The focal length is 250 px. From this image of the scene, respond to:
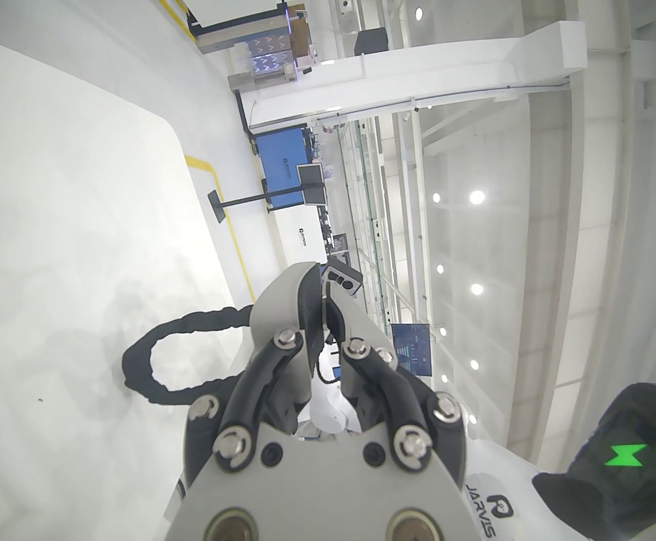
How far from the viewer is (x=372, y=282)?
5792 mm

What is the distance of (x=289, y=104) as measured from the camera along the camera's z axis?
385.6 centimetres

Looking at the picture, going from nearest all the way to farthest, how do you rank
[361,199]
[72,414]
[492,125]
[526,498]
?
[72,414], [526,498], [492,125], [361,199]

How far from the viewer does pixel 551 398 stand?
3.460m

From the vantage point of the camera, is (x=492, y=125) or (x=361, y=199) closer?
(x=492, y=125)

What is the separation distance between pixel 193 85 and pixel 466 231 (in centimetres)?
451.1

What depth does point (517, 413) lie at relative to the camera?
3.904 m

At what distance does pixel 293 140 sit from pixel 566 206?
4143 mm

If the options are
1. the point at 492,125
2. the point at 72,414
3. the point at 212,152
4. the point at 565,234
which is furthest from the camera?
the point at 492,125

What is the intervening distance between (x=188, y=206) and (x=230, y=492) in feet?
2.108

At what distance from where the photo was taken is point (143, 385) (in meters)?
0.294

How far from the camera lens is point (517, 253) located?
11.584 feet

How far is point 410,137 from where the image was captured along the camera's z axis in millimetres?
4734

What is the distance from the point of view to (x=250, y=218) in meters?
3.553

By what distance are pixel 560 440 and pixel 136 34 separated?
23.401 ft

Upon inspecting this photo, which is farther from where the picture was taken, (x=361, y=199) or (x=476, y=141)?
(x=361, y=199)

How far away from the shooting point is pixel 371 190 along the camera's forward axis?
17.552 ft

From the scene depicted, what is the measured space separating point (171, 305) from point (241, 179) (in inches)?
135.54

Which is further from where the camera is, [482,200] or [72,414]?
[482,200]

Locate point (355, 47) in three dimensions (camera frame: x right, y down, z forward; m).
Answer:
(0.504, -3.558, 3.556)

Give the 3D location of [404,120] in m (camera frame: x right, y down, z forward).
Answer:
(1.590, -3.134, 4.680)

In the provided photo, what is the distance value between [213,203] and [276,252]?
86.53 inches

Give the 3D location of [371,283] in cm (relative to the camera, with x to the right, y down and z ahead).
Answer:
(115.5, 6.9, 577.7)
